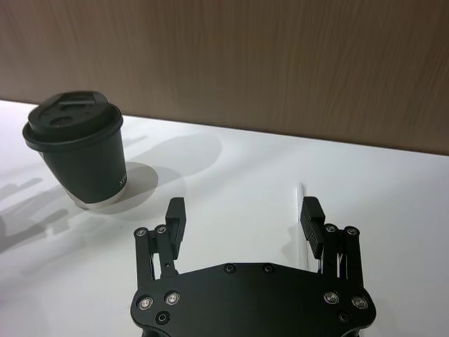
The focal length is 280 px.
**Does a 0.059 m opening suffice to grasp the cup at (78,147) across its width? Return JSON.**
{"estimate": false}

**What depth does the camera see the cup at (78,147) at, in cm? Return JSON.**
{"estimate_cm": 24.2}

